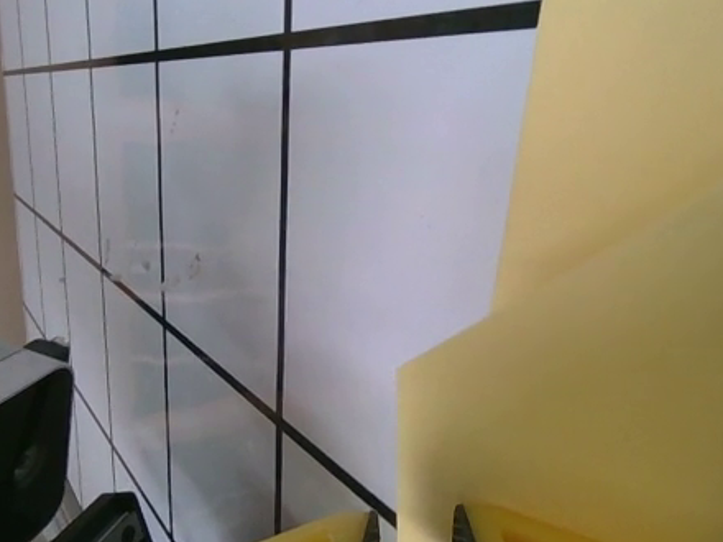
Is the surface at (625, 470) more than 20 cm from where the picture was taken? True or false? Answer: false
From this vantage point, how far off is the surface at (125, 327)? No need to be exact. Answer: roughly 32 cm
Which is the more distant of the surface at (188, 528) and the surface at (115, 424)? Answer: the surface at (115, 424)
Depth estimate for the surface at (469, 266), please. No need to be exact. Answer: roughly 11 cm
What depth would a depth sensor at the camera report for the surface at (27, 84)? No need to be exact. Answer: roughly 48 cm
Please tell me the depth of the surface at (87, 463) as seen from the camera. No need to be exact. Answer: roughly 44 cm
